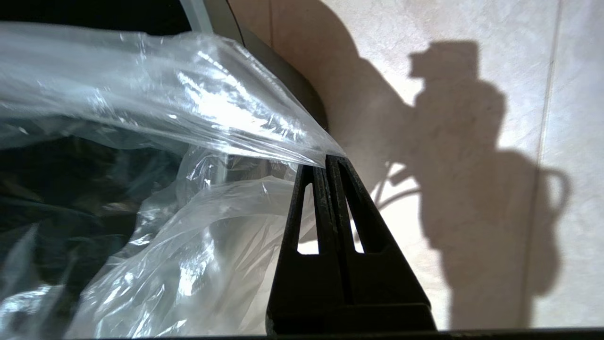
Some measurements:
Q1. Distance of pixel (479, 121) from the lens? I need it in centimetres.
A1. approx. 32.3 centimetres

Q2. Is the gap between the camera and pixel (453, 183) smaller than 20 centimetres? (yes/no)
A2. no

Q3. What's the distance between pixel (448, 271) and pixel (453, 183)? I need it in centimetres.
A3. approx. 11.1 centimetres

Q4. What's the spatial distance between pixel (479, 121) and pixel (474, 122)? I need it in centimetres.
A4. approx. 0.4 centimetres

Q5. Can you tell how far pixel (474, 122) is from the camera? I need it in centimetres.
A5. approx. 32.4 centimetres

